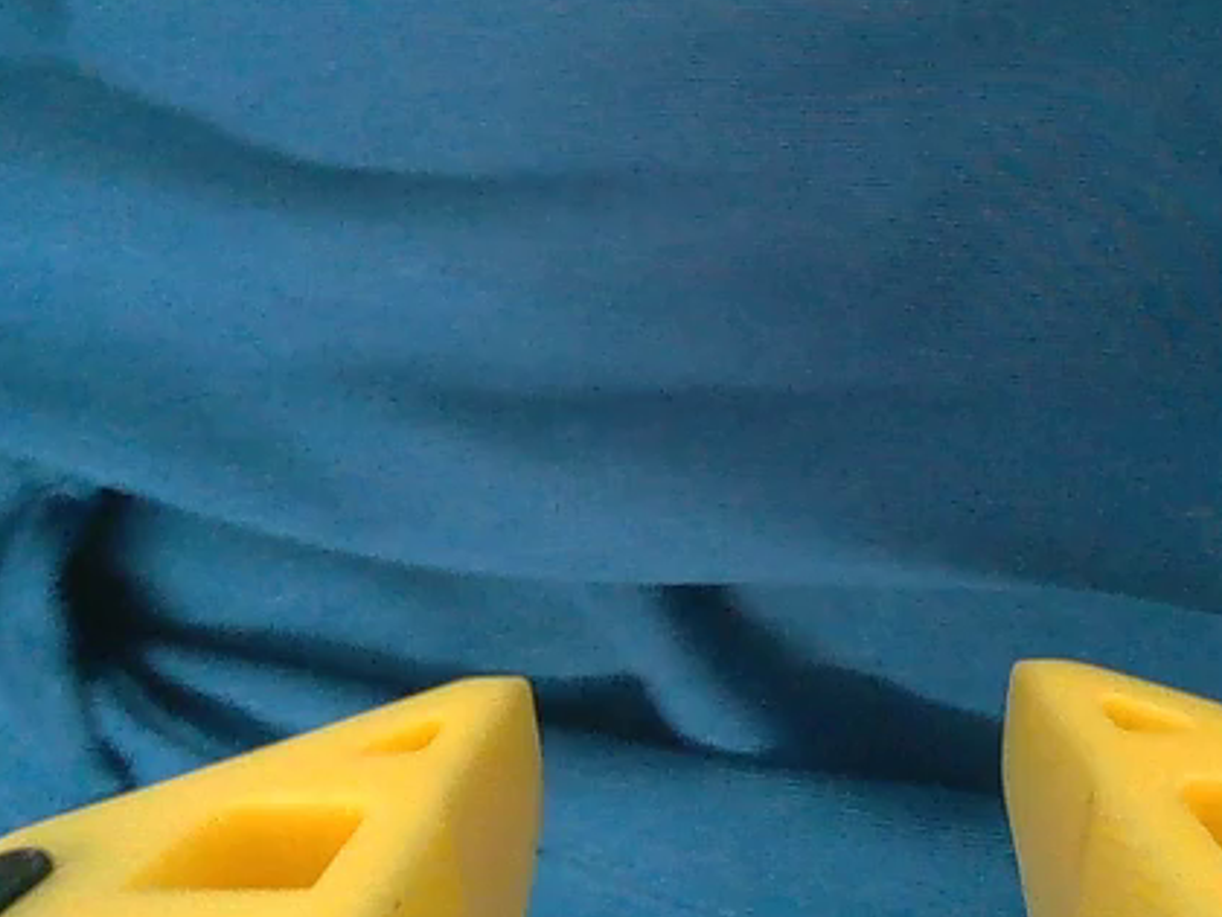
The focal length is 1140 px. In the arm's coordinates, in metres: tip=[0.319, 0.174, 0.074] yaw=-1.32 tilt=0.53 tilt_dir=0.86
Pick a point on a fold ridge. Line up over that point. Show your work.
Fold ridge: pixel (755, 321)
Going straight down, the gripper lands at: (896, 569)
Offset right in the picture ≈ -0.017 m
Offset up in the picture ≈ 0.031 m
Picture right, in the arm's axes = (cos(yaw), sin(yaw)) = (cos(-1.32), sin(-1.32)) = (0.248, -0.969)
Picture up, in the arm's axes = (-sin(yaw), cos(yaw)) = (0.969, 0.248)
Move = offset right × picture right + offset up × picture up = -0.017 × (0.248, -0.969) + 0.031 × (0.969, 0.248) = (0.026, 0.024) m
Target = tip + move = (0.319, 0.174) + (0.026, 0.024) = (0.345, 0.198) m
Length of the move = √(0.026² + 0.024²) = 0.035 m
Lined up already (within 0.02 m)? 0.035 ≥ 0.02, so no
